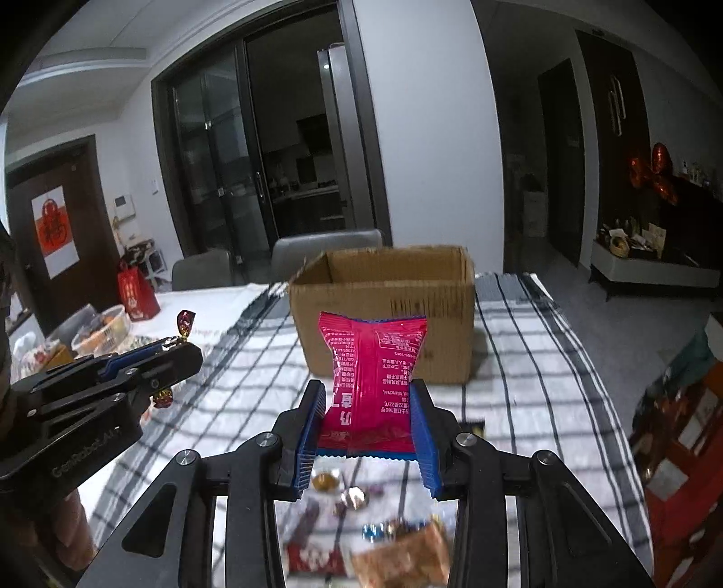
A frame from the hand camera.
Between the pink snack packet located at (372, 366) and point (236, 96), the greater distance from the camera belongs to point (236, 96).
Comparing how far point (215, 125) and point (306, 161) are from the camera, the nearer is point (215, 125).
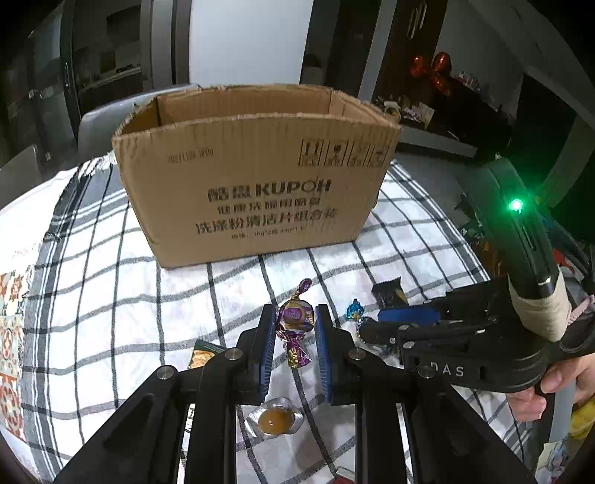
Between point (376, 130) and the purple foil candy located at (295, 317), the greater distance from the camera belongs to point (376, 130).
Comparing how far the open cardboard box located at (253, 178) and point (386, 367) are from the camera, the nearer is point (386, 367).
